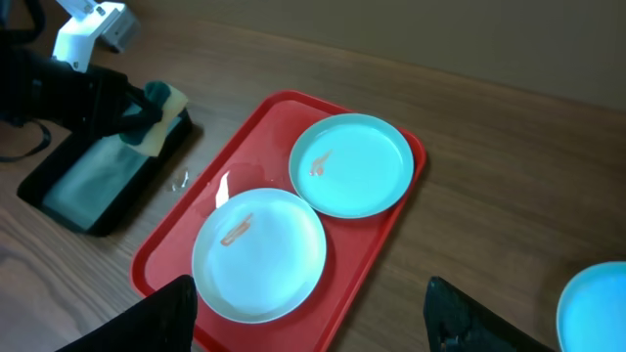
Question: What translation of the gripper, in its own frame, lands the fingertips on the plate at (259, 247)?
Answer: Left: 72 mm, down: 206 mm, forward: 289 mm.

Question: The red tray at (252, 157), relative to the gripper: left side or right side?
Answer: Left.

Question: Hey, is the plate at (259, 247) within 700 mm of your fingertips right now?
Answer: Yes.

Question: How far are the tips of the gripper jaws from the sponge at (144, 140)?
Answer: Approx. 349 mm.

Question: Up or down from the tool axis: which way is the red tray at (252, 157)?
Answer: Down.

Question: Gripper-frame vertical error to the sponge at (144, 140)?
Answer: Down: 47 mm.

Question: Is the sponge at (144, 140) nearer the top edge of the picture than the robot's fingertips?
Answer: Yes.

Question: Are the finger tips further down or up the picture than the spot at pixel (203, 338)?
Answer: Up.

